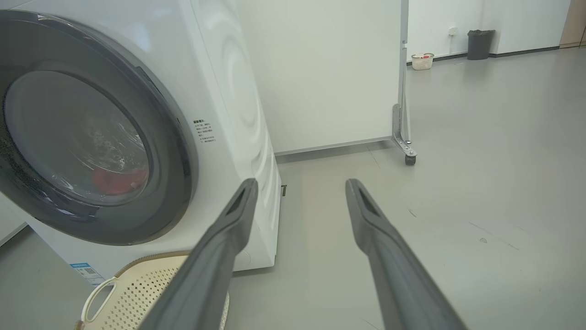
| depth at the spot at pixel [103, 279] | 63.9 cm. |
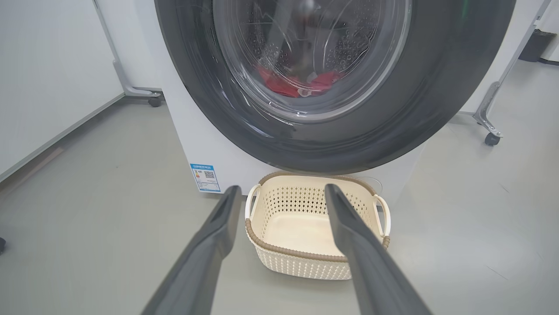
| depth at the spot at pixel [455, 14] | 28.3 cm. |
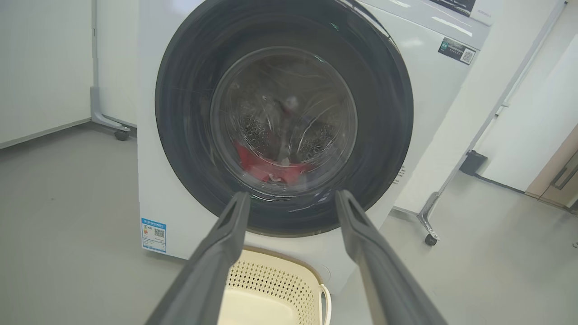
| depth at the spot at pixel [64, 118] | 88.1 cm. |
